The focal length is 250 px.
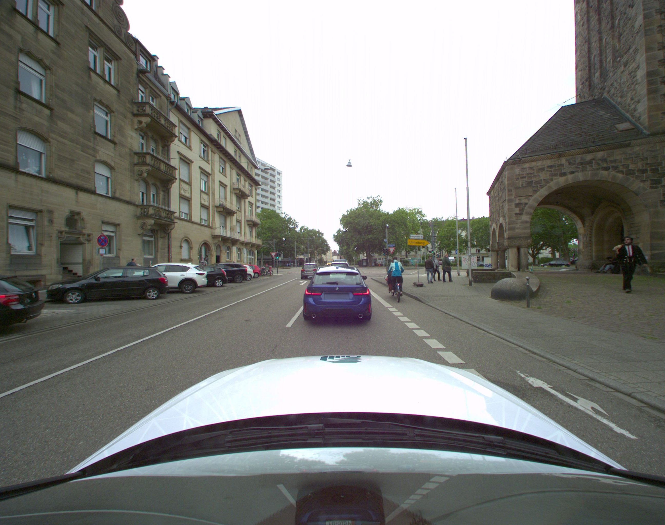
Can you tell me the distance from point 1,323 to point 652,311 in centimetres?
1531

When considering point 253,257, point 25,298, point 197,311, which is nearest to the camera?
point 25,298

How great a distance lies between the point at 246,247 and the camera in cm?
3872

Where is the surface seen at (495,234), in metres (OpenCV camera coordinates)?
(12.07, -1.95, 18.94)

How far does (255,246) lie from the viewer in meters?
41.3

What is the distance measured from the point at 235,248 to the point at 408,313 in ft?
105

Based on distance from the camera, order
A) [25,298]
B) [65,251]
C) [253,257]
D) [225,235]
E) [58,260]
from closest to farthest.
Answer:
[25,298] → [58,260] → [65,251] → [225,235] → [253,257]

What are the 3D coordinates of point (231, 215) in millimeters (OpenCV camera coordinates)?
(-13802, -5854, 32358)

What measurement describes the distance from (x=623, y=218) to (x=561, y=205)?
455 centimetres

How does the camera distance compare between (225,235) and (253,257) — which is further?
(253,257)

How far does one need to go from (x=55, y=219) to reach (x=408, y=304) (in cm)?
1765

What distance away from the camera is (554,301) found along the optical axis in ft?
25.7

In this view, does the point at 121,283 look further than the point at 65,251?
No

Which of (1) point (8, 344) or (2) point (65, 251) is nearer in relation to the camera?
(1) point (8, 344)

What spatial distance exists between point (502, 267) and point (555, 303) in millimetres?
10036

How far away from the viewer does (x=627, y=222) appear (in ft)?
42.1

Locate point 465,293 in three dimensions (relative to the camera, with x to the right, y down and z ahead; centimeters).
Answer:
(542, 135, 1054)

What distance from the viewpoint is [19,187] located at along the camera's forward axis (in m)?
11.2

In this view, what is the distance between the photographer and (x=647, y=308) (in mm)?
6319

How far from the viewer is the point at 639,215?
1198 centimetres

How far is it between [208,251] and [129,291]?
18.4 metres

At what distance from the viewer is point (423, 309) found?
8147mm

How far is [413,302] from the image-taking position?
31.3 feet
